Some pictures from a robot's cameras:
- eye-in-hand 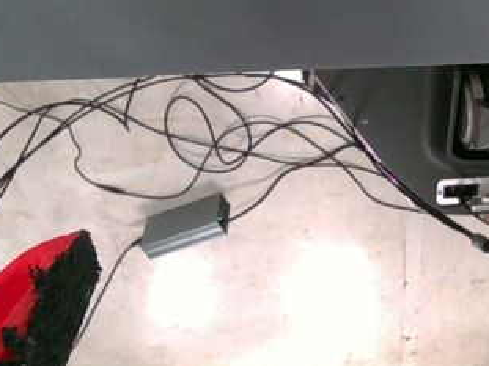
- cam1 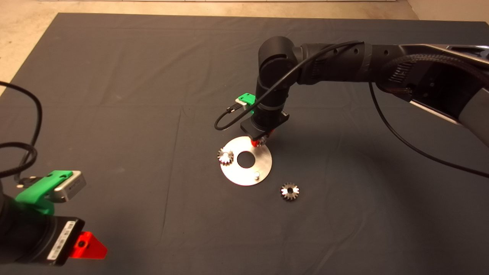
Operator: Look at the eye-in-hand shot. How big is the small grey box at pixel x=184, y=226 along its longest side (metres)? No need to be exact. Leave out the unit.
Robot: 0.2
